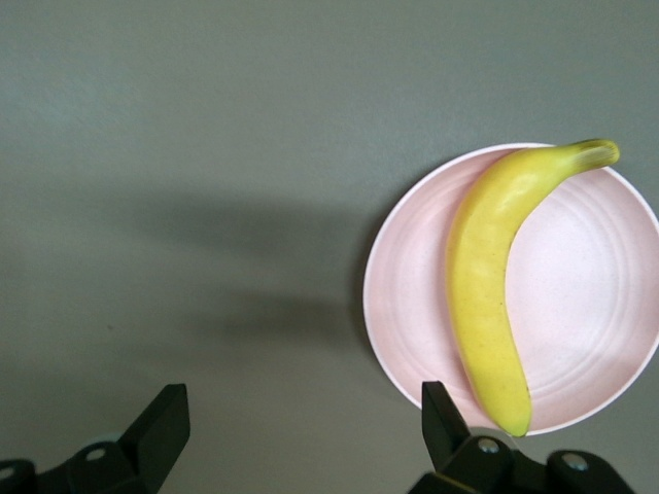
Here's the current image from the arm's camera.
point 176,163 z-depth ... 28 cm
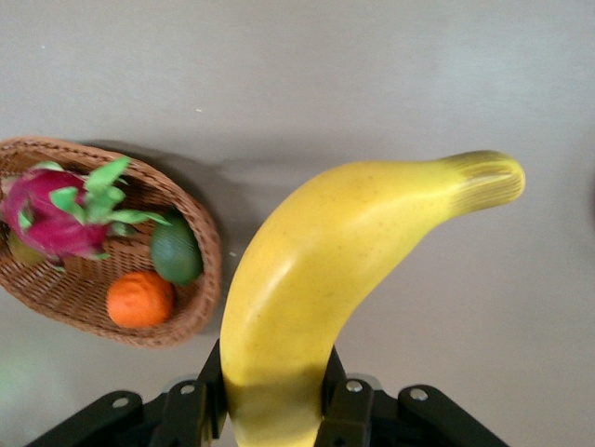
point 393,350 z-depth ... 46 cm
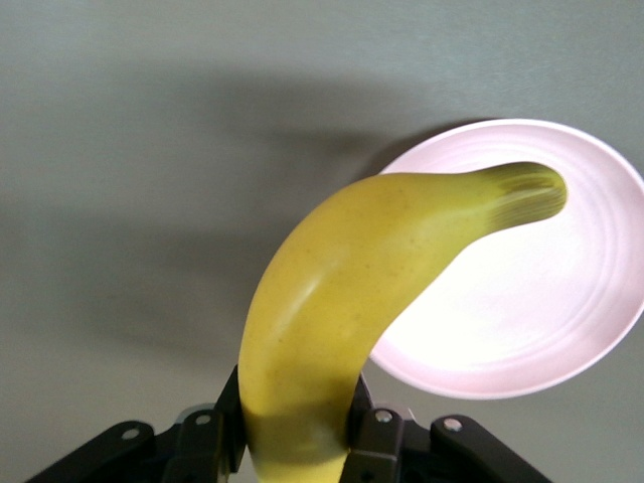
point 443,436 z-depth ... 10 cm
